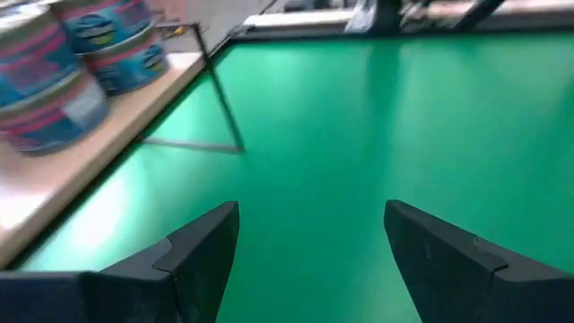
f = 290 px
**Question:** How far must the arm move sideways so the gripper is aligned with the short round green-labelled tuna tin near [126, 65]?
**Answer:** left: 15.8 centimetres

**Question:** From the jaws, how far left or right is the can near [48, 120]?
**Answer:** left: 18.9 centimetres

**Question:** How far does the TCP still need to travel forward to reach the level of the can near [48, 120]?
**Answer:** 11.4 centimetres

**Question:** Report the distance the short round green-labelled tuna tin near [126, 65] lies ahead of the fingertips along the gripper's heading.
**Answer:** 17.9 centimetres

